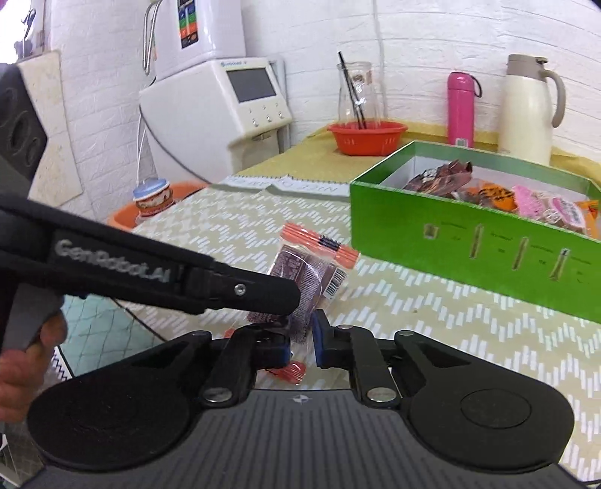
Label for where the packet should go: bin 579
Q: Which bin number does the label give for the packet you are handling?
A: The label says the packet should go in bin 579.
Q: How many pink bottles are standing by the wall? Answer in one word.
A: One
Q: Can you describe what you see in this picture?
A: A black gripper is at a small wrapped packet on a patterned tablecloth, with an open green box of wrapped items, a pink bottle, a cream-coloured jug and white appliances behind it.
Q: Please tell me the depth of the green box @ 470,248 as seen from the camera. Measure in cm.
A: 18.6 cm
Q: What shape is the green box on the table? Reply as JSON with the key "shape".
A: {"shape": "rectangular"}
